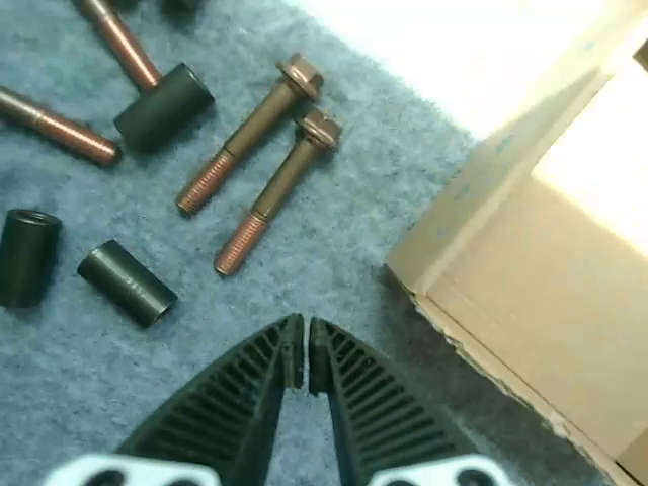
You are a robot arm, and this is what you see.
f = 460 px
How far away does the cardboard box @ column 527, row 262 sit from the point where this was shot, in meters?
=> Roughly 0.195 meters from the viewpoint.
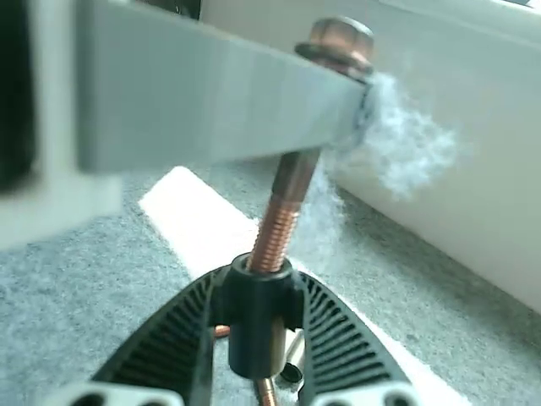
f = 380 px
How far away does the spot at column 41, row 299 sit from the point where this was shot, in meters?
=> Roughly 0.263 meters from the viewpoint.
